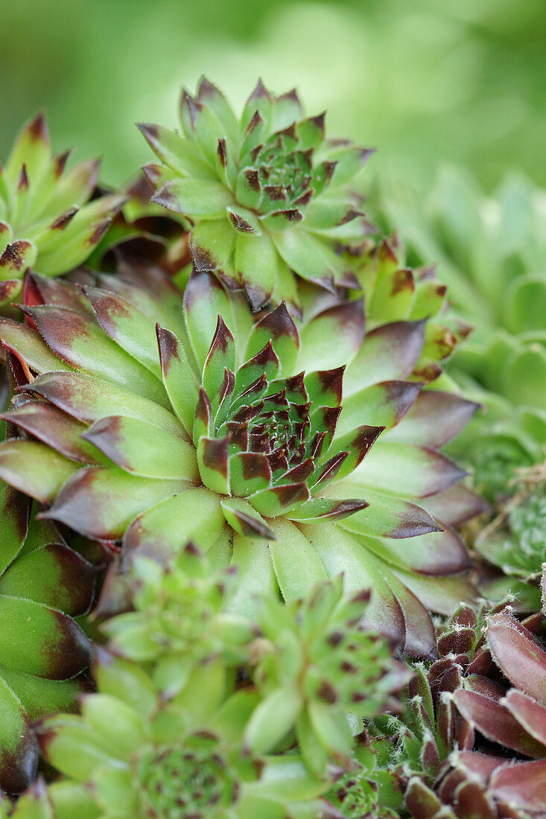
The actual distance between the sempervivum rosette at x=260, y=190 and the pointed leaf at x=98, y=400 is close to 2 inches.
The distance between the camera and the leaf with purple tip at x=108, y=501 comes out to 7 inches.
